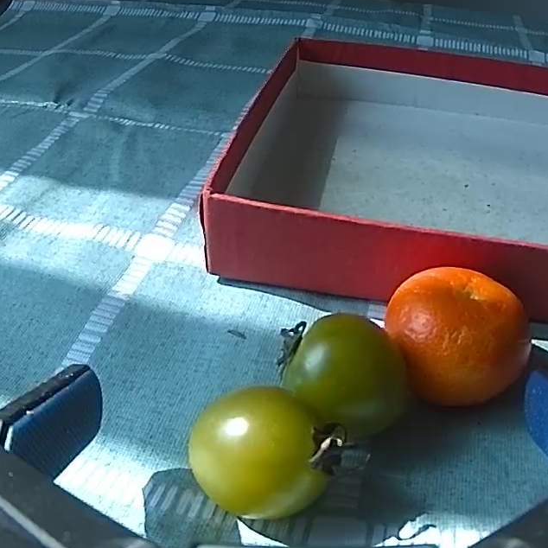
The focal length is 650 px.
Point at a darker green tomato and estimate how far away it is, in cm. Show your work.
Location: (342, 369)
Edges: (304, 332), (399, 416)
Apparent size = √((399 - 304)² + (416 - 332)²) = 127 px
Real size ≈ 3.3 cm
Depth = focal length × real size / apparent size = 650 × 3.3 / 127 = 16.9 cm
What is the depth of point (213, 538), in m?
0.14
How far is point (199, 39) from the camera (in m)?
0.46
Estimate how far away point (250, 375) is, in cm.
18.6
